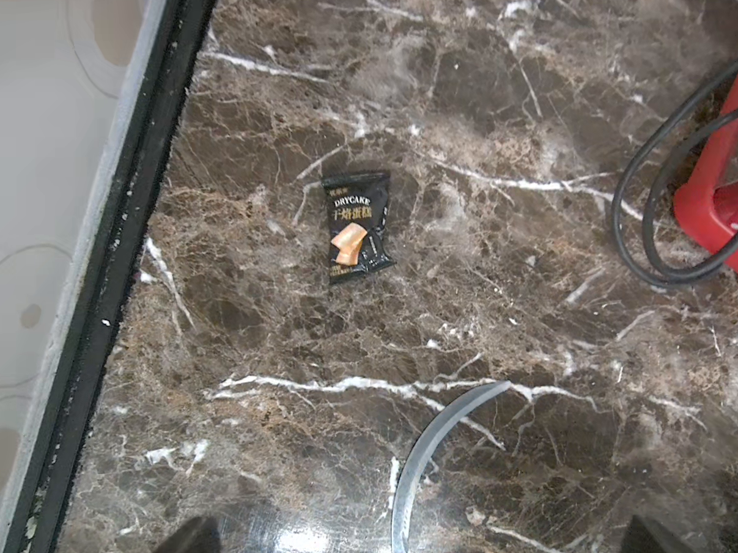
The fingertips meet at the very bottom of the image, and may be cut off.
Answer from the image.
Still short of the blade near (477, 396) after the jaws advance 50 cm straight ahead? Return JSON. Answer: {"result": false}
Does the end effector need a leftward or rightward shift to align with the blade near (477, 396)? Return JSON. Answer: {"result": "right"}
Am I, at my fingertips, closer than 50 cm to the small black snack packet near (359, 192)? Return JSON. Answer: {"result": true}
